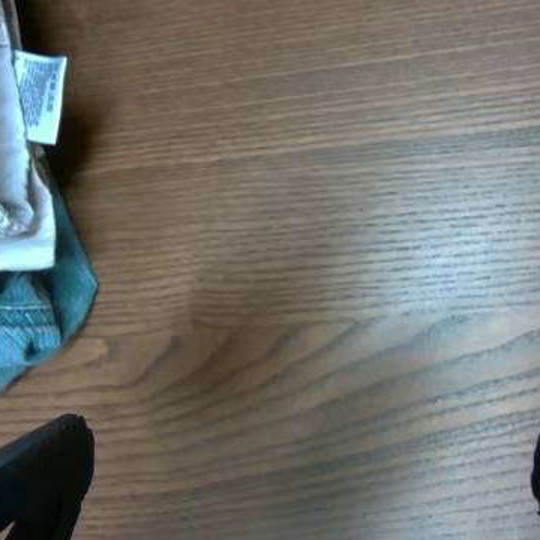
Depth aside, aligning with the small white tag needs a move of 116 millimeters left and 59 millimeters up.
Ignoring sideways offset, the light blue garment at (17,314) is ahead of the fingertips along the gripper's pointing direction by 107 millimeters.
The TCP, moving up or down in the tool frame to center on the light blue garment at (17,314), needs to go 36 millimeters down.
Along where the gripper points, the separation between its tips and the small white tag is 149 millimeters.
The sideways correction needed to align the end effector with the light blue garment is 128 millimeters left.
